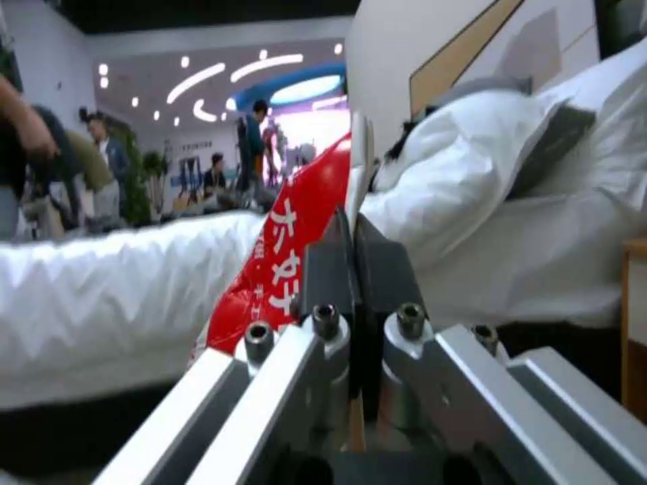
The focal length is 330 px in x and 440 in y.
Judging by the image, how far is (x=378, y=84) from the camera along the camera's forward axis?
3115 mm

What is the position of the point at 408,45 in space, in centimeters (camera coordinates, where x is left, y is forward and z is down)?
(-61.7, 238.9, -110.1)

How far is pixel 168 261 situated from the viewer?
621 mm

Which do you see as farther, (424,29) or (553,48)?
(424,29)

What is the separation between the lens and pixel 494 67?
1355 millimetres

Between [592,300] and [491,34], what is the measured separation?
109.6 centimetres

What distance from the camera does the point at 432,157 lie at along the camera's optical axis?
844 mm

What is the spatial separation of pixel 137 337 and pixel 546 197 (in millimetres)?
872

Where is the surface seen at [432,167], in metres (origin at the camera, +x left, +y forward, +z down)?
(-0.251, 0.758, -0.136)

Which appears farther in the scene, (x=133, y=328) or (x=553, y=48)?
(x=553, y=48)

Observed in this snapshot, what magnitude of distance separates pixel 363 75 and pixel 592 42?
9.259 ft

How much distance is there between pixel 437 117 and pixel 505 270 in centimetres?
33.7

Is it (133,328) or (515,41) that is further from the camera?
(515,41)

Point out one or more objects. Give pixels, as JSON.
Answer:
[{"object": "red wrapper", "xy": [282, 269]}]

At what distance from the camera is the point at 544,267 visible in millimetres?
701

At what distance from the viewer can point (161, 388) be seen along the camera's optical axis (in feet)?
2.15

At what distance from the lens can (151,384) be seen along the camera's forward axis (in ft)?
2.11

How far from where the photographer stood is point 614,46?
2.958 ft
